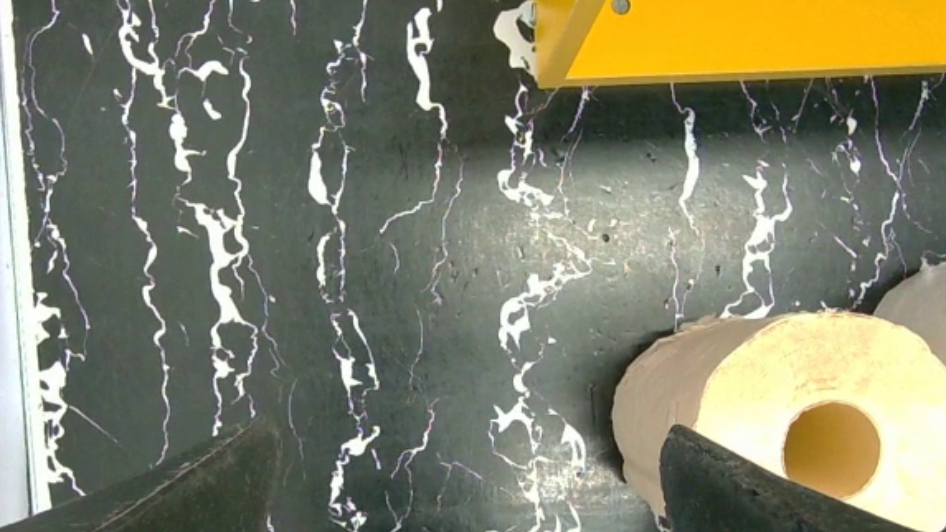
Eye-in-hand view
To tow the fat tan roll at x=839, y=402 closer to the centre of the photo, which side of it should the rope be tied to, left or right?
left
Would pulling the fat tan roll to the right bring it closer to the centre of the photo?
no
